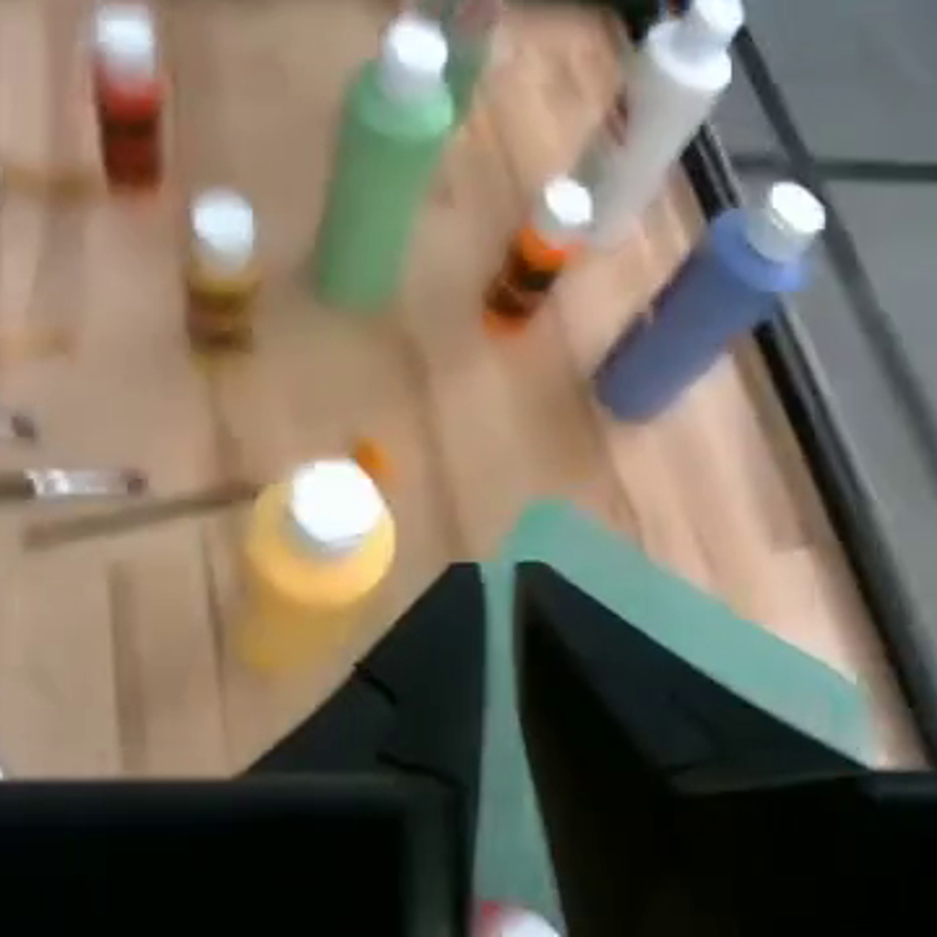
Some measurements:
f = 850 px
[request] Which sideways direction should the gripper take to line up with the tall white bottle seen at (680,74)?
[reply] right
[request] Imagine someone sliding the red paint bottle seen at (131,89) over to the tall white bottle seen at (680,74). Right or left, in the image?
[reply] right
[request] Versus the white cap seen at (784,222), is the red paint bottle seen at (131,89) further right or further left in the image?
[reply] left
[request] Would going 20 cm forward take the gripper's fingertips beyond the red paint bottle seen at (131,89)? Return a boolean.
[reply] false
